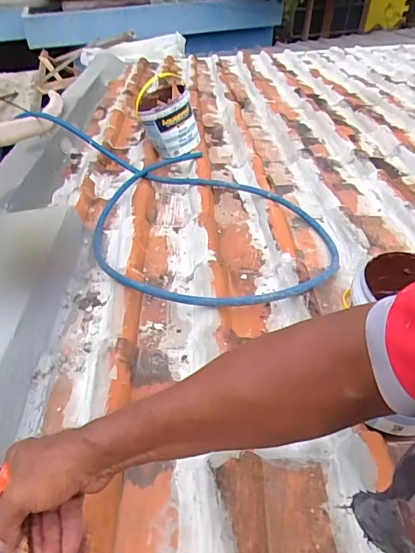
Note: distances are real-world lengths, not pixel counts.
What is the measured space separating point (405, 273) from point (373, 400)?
15.44 inches

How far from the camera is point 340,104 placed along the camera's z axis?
2.117 m

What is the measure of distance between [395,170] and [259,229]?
0.631 m

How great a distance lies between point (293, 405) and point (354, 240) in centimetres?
77.8

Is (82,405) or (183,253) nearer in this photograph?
(82,405)

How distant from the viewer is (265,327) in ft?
2.850

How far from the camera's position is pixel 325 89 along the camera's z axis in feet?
7.817

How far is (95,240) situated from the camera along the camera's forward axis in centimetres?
113.1

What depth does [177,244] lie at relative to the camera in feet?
3.680

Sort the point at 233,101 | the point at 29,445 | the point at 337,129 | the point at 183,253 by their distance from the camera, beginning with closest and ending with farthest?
the point at 29,445
the point at 183,253
the point at 337,129
the point at 233,101

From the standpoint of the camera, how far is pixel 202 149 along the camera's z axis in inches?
67.74

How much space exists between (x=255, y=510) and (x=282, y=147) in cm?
139.9

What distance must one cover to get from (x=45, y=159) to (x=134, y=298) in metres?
0.808

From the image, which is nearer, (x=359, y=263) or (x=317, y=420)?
(x=317, y=420)

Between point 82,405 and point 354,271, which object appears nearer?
point 82,405

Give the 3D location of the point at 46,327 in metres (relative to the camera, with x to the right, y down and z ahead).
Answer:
(-0.308, 0.096, 0.844)

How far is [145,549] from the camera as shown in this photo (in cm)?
53.6

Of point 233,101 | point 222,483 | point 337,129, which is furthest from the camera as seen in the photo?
point 233,101

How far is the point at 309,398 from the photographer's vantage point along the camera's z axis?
0.349 m

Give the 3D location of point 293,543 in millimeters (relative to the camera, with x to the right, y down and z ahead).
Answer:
(103, 319, 529)

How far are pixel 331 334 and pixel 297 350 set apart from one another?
30 mm

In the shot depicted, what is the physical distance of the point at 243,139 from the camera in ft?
5.727

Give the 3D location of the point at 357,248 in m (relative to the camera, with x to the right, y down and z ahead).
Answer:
(0.349, -0.065, 1.026)
